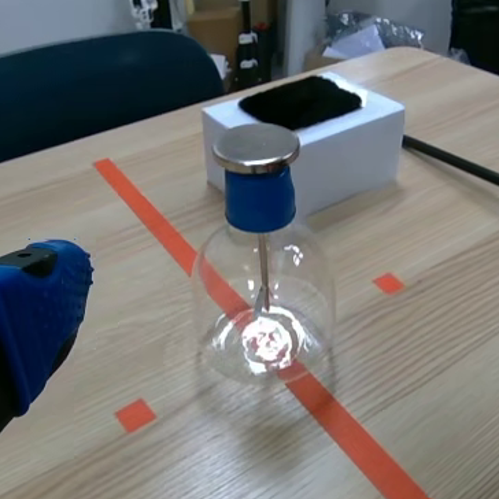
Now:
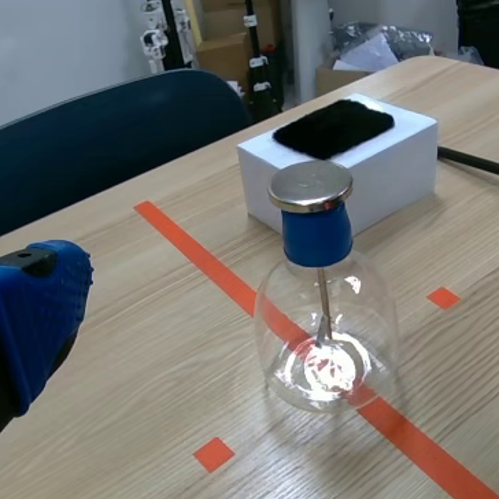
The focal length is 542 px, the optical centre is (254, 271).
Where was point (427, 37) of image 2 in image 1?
[418, 34]
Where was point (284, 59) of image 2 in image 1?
[275, 40]
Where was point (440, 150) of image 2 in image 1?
[406, 138]
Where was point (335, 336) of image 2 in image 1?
[272, 309]
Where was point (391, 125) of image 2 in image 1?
[358, 106]
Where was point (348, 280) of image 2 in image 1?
[288, 249]
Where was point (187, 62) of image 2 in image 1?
[176, 29]
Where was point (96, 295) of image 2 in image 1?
hidden
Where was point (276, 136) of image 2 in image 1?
[242, 104]
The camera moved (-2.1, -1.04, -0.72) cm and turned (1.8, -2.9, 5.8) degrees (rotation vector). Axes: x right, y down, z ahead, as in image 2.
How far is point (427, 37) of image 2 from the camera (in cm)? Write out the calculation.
Same point in image 1: (418, 34)
Lens distortion: small
Without the rotation = (418, 34) rotated by (-1.8, 2.9, -5.8) degrees = (422, 34)
Disparity in x = 422 - 427 = -5 px, too small to triangulate
Estimated depth ~ 218.4 cm
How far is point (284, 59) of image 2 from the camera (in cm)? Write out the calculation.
Same point in image 1: (275, 40)
Lens distortion: small
Without the rotation = (275, 40) rotated by (-1.8, 2.9, -5.8) degrees = (280, 57)
Disparity in x = 280 - 284 = -4 px, too small to triangulate
Estimated depth ~ 253.0 cm
